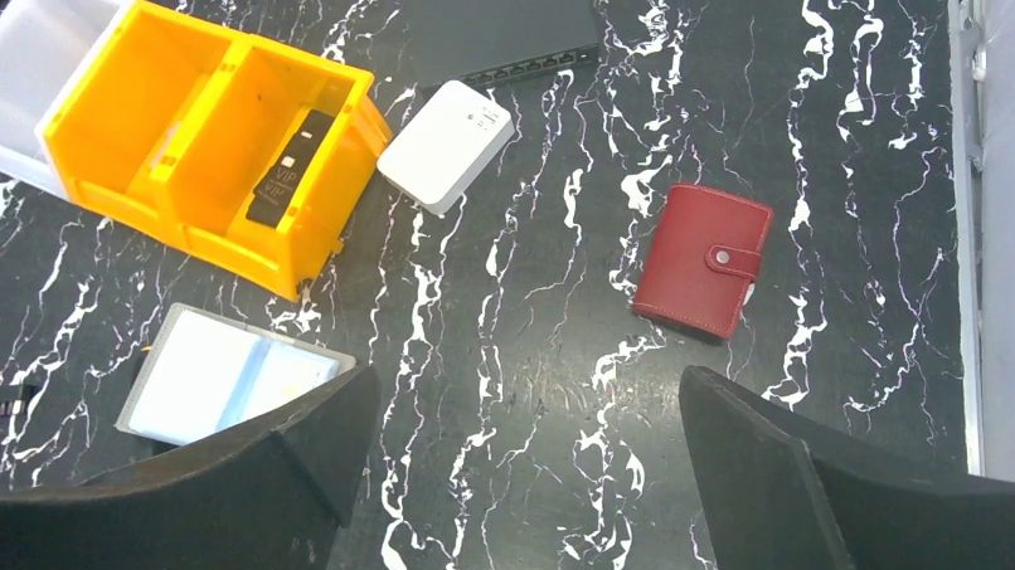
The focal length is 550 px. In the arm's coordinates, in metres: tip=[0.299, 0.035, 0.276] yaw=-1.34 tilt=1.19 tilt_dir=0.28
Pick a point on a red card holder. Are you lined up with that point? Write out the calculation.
Red card holder: pixel (702, 263)
Going straight down, the gripper lands at: (571, 440)
Offset right in the picture: about 0.100 m
Offset up in the picture: about 0.119 m
Picture right, in the arm's axes = (cos(yaw), sin(yaw)) = (cos(-1.34), sin(-1.34)) = (0.229, -0.973)
Picture up, in the arm's axes = (-sin(yaw), cos(yaw)) = (0.973, 0.229)
Move = offset right * picture right + offset up * picture up = 0.100 * (0.229, -0.973) + 0.119 * (0.973, 0.229) = (0.139, -0.070) m
New position = tip + move = (0.299, 0.035) + (0.139, -0.070) = (0.438, -0.035) m
Distance to move = sqrt(0.139^2 + (-0.070)^2) = 0.156 m
Lined up (within 0.02 m)? 0.156 >= 0.02, so no
